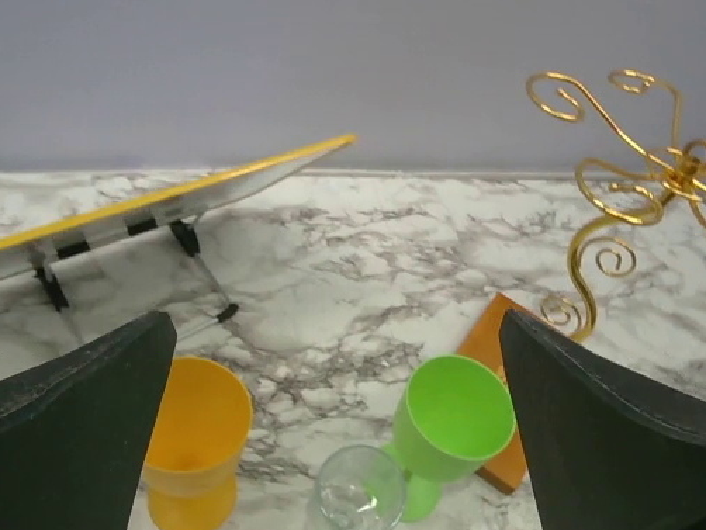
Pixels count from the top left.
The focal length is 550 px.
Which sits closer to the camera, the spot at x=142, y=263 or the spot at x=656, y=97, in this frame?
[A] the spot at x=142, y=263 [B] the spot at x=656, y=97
[A]

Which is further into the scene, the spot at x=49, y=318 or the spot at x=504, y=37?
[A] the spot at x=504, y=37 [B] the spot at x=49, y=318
[A]

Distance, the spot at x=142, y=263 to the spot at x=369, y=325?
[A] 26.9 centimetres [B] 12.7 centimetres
[A]

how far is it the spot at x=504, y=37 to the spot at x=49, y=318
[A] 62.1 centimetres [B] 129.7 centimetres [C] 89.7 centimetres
[A]

